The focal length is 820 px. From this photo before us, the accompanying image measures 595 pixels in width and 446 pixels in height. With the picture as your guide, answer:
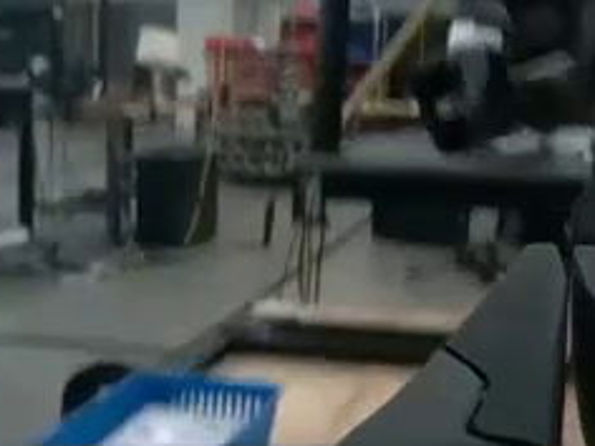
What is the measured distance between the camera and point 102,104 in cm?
441.5

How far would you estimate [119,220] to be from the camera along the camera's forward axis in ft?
12.674

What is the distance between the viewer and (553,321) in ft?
0.259

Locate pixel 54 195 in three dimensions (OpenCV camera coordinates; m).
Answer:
(-1.091, -0.143, 4.152)

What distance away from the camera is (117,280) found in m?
3.216

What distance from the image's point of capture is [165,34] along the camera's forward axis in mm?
4303

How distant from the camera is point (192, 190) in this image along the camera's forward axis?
384.0 centimetres

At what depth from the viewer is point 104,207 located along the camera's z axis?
4.124 metres

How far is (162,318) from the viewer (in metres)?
2.869

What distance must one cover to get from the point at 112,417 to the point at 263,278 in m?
2.478

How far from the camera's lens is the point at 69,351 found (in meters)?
2.663

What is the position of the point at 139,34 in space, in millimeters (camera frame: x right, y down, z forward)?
(-771, -960, 4329)

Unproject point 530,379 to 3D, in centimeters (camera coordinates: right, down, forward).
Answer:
(1.9, 1.3, 6.7)
